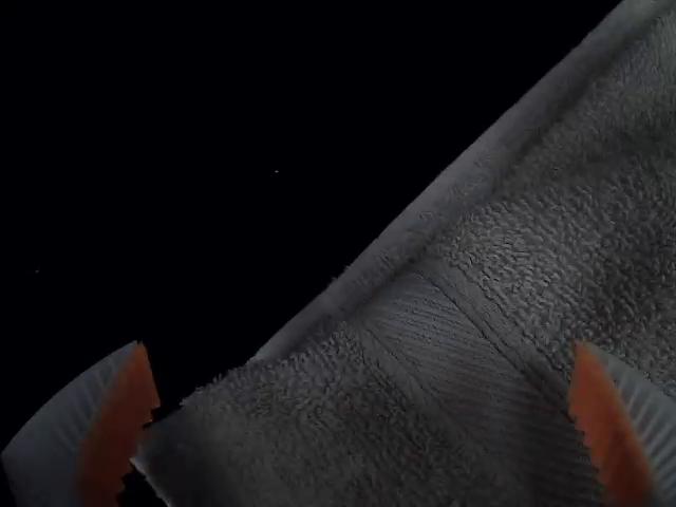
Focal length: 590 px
- Quick one: how much further out is point (614, 346) than point (128, 392) in inches? Answer in JSON.
- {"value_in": 1.1}
- Tell me if point (480, 372) is beyond 13 inches from the camera. Answer in JSON.
- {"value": false}
- For the log: distance between point (128, 392) and point (614, 346) in inches? Answer in JSON.
- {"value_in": 4.4}
- I want to know how far point (518, 356) is from the camera. Answer in inches. Answer in JSON.
- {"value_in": 5.3}
- distance camera point (541, 313)
Answer in inches. Answer in JSON.
- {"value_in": 5.4}
- In this photo, does point (555, 411) lie less than 2.1 inches from the point the shot was taken from? Answer in JSON.
- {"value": false}
- camera to point (607, 102) distance pls
Answer in inches. Answer in JSON.
- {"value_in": 5.8}
- What's the straight distance from point (607, 102) over to point (518, 356) in inches? Answer in JSON.
- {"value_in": 3.0}
